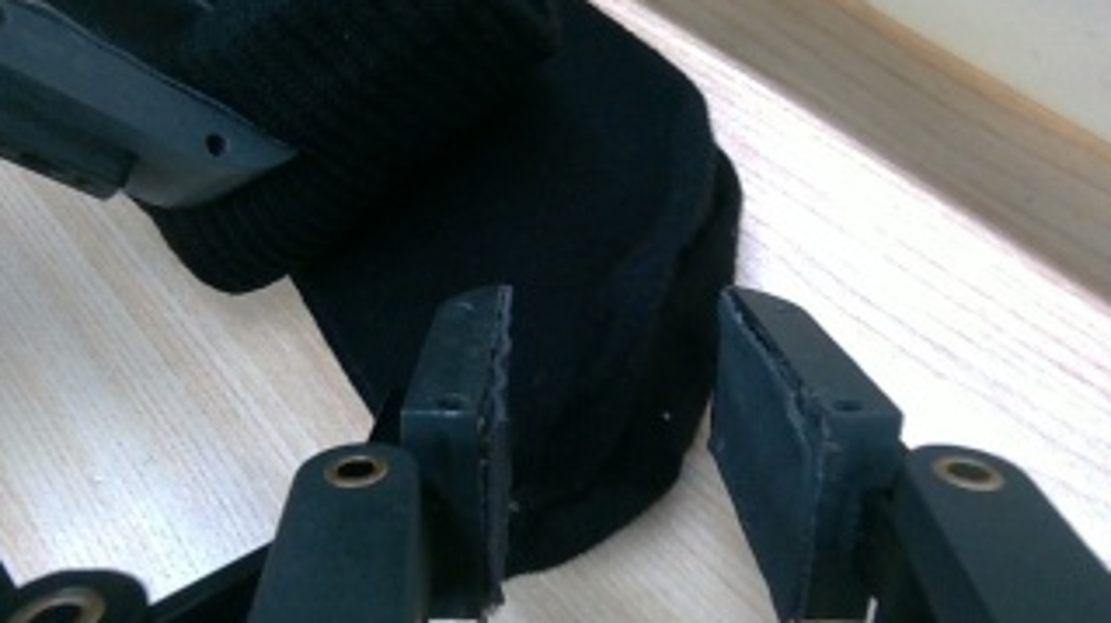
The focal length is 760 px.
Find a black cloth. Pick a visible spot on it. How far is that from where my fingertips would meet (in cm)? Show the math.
Where the fingertips would meet: at (608, 343), depth ~ 11.2 cm
Black cloth: at (503, 168), depth ~ 14.7 cm
Ahead = object depth - fingertip depth = 14.7 - 11.2 = 3.5 cm
Right of the fingertips ~ -1.8 cm
Down from the fingertips ~ -3.2 cm
Distance = sqrt(ahead**2 + right**2 + down**2) = sqrt(3.5**2 + (-1.8)**2 + (-3.2)**2) = 5.1 cm
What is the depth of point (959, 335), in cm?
12.8
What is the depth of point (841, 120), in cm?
14.3
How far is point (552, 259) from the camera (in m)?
0.134
